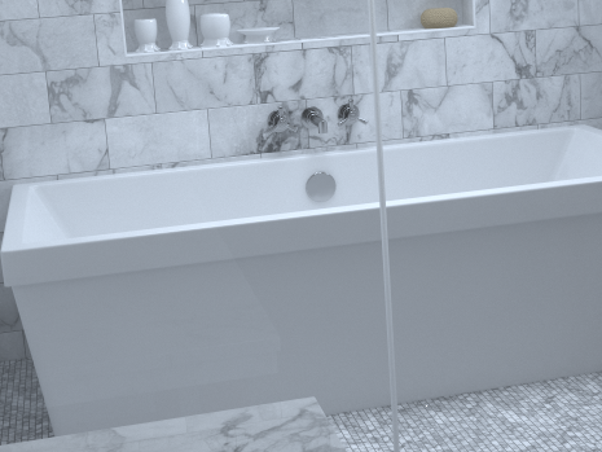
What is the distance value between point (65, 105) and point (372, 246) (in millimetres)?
1797

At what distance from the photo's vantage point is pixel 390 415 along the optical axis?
4.22 metres

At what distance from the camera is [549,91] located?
524cm

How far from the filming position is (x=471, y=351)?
4.29 m

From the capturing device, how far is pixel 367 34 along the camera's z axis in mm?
5326

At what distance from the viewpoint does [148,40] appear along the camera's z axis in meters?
5.42

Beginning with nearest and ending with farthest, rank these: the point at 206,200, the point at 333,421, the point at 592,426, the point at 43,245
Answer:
the point at 592,426 < the point at 333,421 < the point at 43,245 < the point at 206,200

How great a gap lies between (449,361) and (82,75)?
227 cm

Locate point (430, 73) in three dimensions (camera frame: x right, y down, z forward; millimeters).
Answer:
(599, -707, 5263)

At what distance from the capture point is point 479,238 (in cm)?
438

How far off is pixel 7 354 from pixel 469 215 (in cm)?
224

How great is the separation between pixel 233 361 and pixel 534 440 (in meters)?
1.17

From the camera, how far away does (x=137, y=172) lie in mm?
5270

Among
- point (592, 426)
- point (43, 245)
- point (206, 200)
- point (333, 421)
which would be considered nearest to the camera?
point (592, 426)

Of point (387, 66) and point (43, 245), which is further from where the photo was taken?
point (387, 66)

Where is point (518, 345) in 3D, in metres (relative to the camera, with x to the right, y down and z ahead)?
(0.82, 0.45, 4.30)

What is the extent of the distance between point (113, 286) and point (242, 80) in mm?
1281

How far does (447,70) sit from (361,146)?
0.54 meters

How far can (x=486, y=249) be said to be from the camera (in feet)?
14.3

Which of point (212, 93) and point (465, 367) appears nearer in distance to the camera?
point (465, 367)

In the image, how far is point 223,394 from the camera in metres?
4.38

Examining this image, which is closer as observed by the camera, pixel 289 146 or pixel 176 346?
pixel 176 346

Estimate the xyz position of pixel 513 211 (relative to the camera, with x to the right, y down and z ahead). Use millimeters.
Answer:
(814, -55, 4370)
